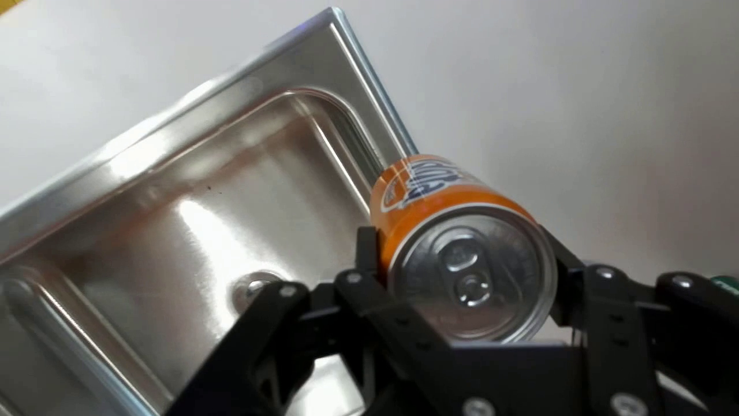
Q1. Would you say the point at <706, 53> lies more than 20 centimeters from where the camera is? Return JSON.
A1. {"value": true}

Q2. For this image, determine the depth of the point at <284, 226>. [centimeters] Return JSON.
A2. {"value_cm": 47.4}

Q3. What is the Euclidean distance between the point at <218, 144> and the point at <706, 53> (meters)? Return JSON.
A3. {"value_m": 0.447}

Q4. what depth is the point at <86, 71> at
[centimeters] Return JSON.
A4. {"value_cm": 32.8}

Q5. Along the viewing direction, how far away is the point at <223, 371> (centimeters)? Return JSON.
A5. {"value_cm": 8.8}

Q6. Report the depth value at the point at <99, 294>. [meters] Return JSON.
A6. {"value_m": 0.479}

